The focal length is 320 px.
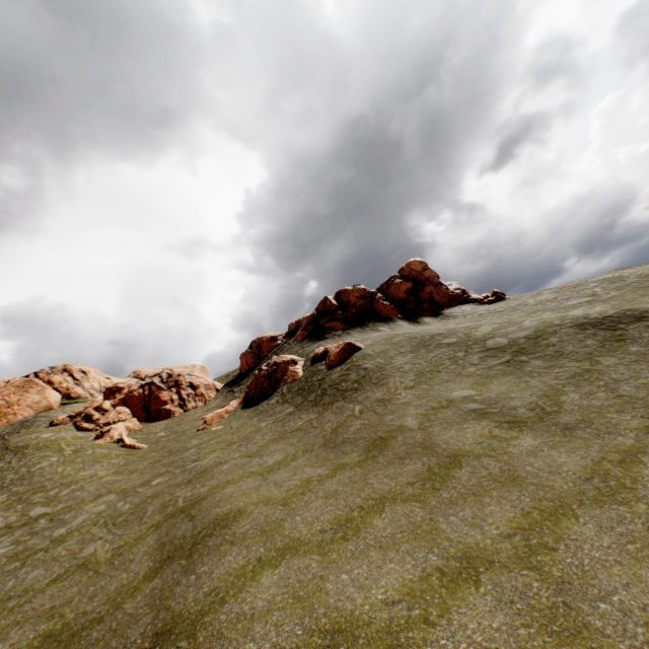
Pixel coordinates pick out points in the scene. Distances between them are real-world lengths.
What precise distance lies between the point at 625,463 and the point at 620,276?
28.0 metres

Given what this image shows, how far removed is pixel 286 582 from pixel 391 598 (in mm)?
2401

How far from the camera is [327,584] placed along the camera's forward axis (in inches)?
264

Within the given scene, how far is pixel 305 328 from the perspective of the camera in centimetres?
3562

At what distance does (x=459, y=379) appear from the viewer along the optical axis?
55.4ft

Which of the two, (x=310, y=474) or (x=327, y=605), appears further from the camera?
(x=310, y=474)

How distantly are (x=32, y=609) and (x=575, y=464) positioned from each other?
16.4 metres

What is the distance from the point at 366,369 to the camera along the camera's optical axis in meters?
21.2

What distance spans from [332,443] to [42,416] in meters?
33.0

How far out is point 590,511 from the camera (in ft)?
23.7

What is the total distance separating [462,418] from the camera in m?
13.1

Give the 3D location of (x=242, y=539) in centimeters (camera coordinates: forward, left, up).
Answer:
(916, 231, -609)

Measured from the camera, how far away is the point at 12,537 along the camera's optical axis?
1455 cm

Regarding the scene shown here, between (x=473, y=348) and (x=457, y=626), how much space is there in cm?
1660

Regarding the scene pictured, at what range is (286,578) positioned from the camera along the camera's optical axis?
7.20 m

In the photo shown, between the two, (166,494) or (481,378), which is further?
(481,378)

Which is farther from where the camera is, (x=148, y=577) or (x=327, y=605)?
(x=148, y=577)

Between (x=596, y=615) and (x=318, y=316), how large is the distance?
1237 inches

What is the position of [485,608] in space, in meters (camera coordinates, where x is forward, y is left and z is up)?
(5.46, -2.71, -4.79)

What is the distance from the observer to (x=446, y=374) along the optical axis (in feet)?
58.8

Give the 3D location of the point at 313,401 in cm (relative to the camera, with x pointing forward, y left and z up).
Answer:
(2088, 68, -493)

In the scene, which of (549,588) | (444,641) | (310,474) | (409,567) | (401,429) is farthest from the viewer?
(401,429)

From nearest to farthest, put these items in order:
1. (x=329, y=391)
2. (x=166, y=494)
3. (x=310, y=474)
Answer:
1. (x=310, y=474)
2. (x=166, y=494)
3. (x=329, y=391)
